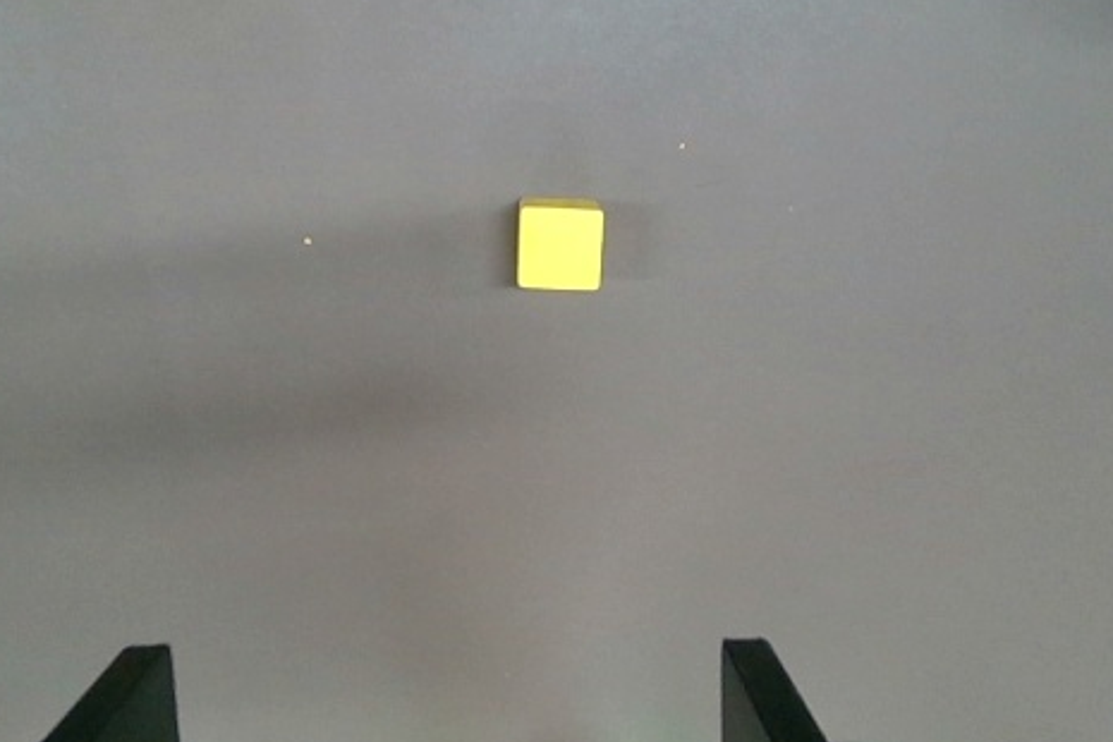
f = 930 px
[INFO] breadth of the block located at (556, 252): 48 mm
